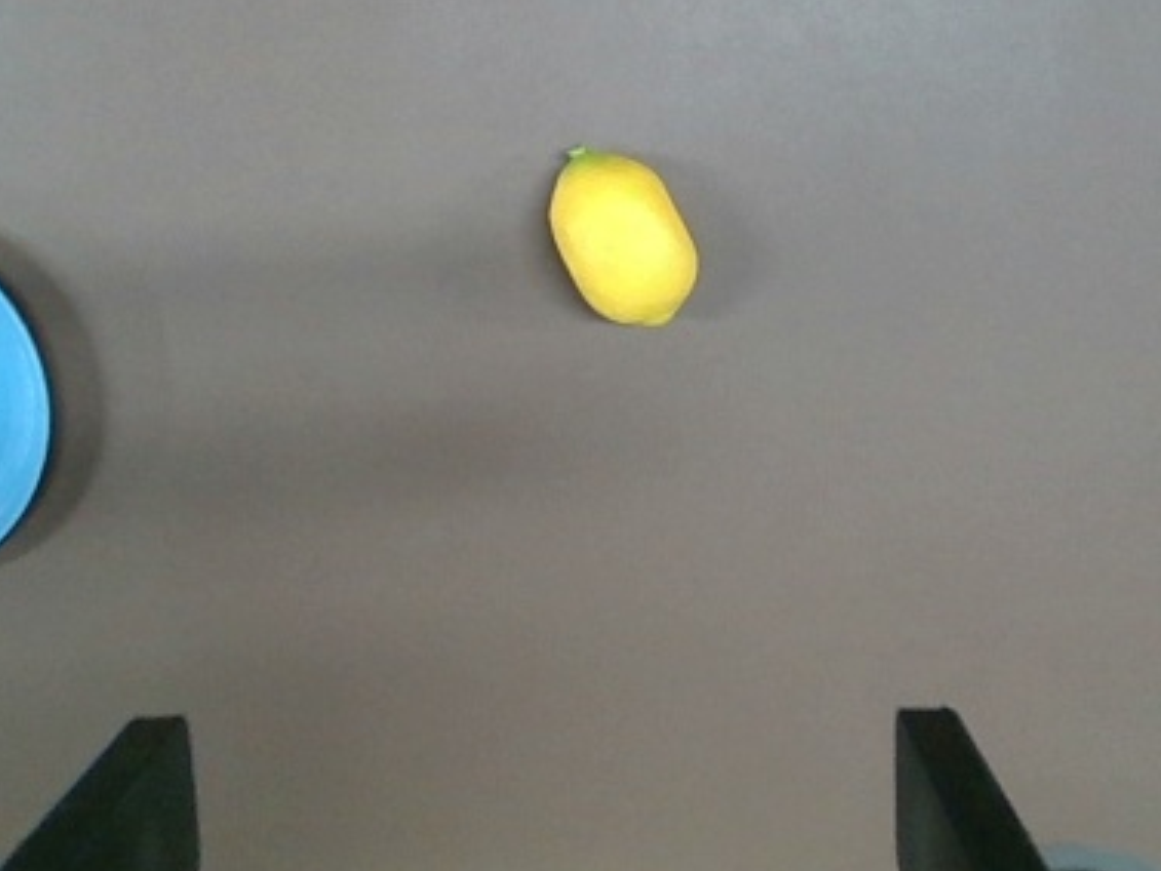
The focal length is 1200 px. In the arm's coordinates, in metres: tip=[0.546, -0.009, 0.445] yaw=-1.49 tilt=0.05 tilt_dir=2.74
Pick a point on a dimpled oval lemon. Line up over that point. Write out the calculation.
Dimpled oval lemon: pixel (629, 256)
Where the gripper would land: (614, 287)
Error right in the image ≈ 0.007 m
Error up in the image ≈ 0.014 m
Image right, in the arm's axes = (cos(yaw), sin(yaw)) = (cos(-1.49), sin(-1.49)) = (0.081, -0.997)
Image up, in the arm's axes = (-sin(yaw), cos(yaw)) = (0.997, 0.081)
Move = error right × image right + error up × image up = 0.007 × (0.081, -0.997) + 0.014 × (0.997, 0.081) = (0.015, -0.006) m
Target = tip + move = (0.546, -0.009) + (0.015, -0.006) = (0.561, -0.015) m
Length of the move = √(0.015² + (-0.006)²) = 0.016 m
Lined up before the move (within 0.02 m)? 0.016 < 0.02, so yes
